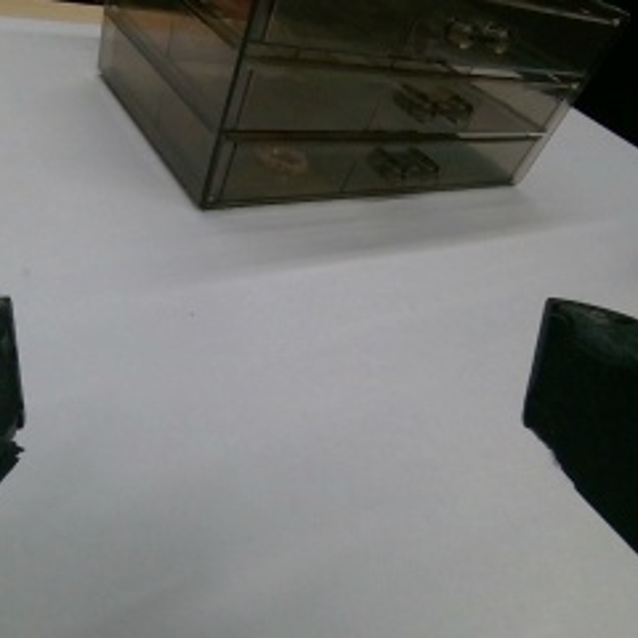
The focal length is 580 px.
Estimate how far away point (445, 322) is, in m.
0.244
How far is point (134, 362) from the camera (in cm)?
18.2
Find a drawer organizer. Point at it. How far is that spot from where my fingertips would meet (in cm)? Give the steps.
Where the fingertips would meet: at (286, 357), depth: about 11.4 cm
Drawer organizer: at (349, 94), depth: about 24.6 cm
Forward = object depth - fingertip depth = 24.6 - 11.4 = 13.2 cm
Right of the fingertips: about 3.9 cm
Down from the fingertips: about -10.4 cm
Straight-line distance = sqrt(forward^2 + right^2 + down^2) = sqrt(13.2^2 + 3.9^2 + (-10.4)^2) = 17.3 cm
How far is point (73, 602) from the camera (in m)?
0.128
